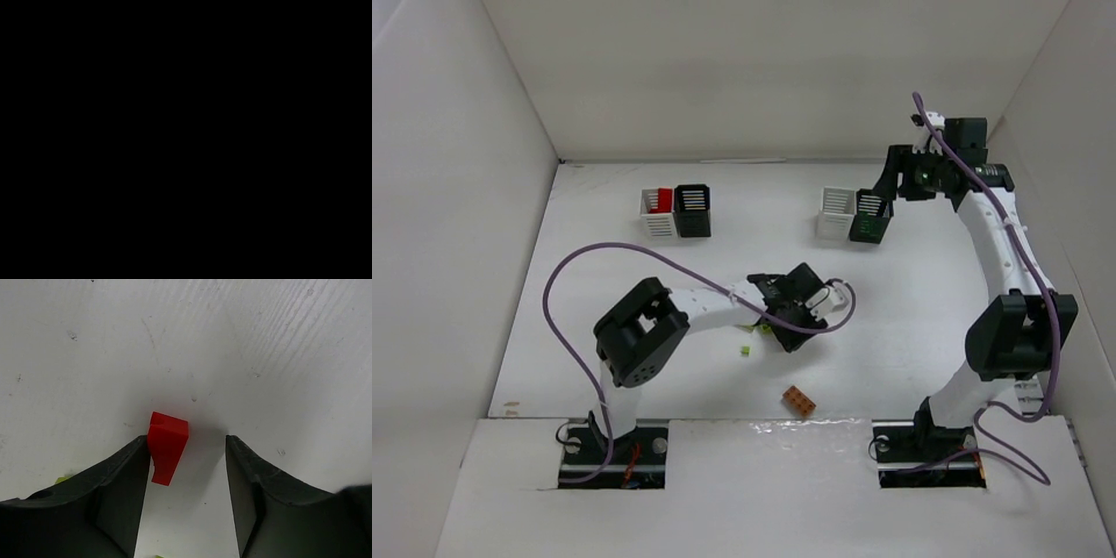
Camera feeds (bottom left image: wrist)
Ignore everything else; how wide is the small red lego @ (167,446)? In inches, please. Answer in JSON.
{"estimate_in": 0.7}
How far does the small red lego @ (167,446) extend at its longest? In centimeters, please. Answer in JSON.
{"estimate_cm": 3.6}
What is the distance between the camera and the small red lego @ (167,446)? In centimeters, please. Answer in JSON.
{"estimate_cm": 13.5}
